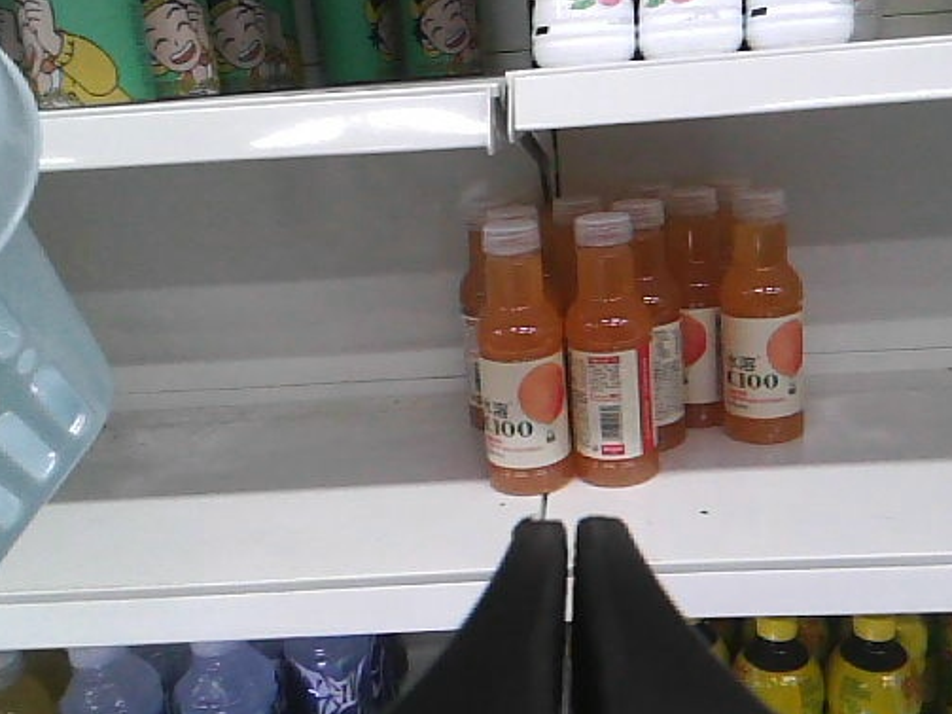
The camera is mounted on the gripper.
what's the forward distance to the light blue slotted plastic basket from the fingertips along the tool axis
12.5 cm.

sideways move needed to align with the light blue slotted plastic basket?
13.6 cm to the left.

